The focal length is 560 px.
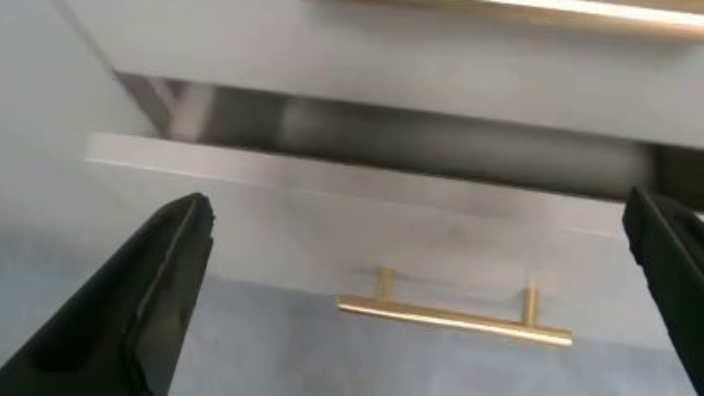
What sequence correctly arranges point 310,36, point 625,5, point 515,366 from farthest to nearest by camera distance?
point 515,366, point 310,36, point 625,5

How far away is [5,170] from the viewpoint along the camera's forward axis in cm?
47.7

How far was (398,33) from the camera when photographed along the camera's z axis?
22.7 centimetres

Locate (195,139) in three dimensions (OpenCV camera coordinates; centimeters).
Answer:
(-8.7, -3.3, 31.7)

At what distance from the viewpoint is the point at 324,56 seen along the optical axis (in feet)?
0.82

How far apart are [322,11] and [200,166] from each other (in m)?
0.11

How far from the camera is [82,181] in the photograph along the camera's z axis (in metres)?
0.47

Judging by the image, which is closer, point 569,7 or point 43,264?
point 569,7

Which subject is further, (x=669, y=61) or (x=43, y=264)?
(x=43, y=264)

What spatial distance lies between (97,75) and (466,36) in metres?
0.20

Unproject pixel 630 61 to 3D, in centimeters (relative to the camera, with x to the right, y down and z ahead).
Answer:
(11.2, -5.5, 21.8)

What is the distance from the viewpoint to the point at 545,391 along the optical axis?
2.233 ft

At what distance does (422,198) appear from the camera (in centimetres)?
26.3

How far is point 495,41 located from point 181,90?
18.8 centimetres

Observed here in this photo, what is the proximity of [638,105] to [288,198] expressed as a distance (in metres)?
0.17

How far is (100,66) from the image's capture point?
290 mm

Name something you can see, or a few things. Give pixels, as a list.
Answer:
- partly open drawer [347,247]

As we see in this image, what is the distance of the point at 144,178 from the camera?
30.0 cm
